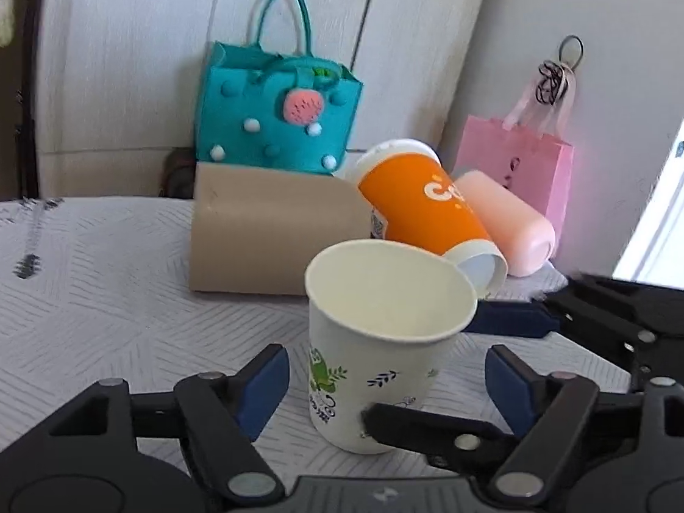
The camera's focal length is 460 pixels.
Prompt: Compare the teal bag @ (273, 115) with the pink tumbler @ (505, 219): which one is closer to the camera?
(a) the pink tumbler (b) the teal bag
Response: a

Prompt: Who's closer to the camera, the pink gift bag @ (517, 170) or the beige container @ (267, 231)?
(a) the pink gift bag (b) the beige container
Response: b

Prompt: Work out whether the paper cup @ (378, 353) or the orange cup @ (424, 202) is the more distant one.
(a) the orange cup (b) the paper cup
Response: a

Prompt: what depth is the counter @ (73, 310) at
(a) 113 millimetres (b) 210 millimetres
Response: b

